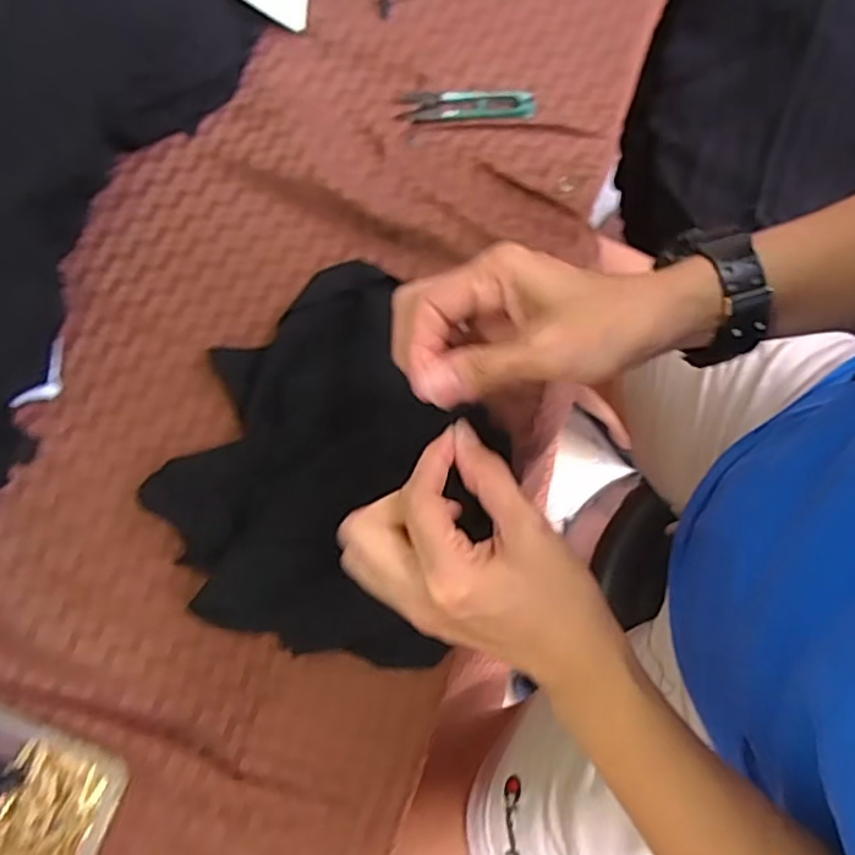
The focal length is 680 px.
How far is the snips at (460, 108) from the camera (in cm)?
50.8
